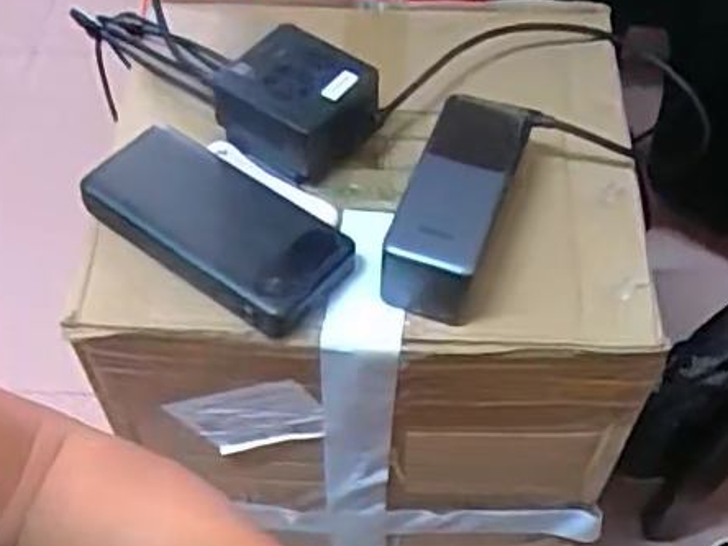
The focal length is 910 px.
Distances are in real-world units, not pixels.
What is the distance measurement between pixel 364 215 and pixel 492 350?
4.68 inches

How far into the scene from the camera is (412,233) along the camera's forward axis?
1.602ft

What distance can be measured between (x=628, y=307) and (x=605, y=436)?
0.110 meters

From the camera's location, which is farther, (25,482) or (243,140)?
(243,140)

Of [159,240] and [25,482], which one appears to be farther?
[159,240]

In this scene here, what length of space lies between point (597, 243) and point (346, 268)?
0.155 meters

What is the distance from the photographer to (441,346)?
1.663 feet

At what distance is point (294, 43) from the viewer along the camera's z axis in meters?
0.601

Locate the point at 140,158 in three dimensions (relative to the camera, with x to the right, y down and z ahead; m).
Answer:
(-0.133, -0.067, 0.544)

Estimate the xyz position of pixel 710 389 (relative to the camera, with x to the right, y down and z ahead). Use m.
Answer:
(0.271, 0.092, 0.719)

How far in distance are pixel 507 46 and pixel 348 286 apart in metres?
0.224

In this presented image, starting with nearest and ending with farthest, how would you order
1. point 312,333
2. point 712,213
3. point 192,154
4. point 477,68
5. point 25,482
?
point 25,482
point 312,333
point 192,154
point 477,68
point 712,213

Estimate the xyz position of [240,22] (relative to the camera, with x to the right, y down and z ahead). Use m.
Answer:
(-0.092, -0.183, 0.683)

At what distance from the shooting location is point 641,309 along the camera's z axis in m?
0.515

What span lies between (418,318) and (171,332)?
0.461 ft

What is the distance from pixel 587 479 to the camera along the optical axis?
2.082ft

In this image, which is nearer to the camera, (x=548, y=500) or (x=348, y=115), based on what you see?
(x=348, y=115)

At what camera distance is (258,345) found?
20.16 inches

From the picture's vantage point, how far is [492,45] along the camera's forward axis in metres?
0.636

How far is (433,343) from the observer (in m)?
0.507

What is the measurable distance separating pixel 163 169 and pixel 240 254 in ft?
0.273

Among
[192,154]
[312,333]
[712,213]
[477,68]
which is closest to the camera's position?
[312,333]

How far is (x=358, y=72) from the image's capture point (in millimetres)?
574
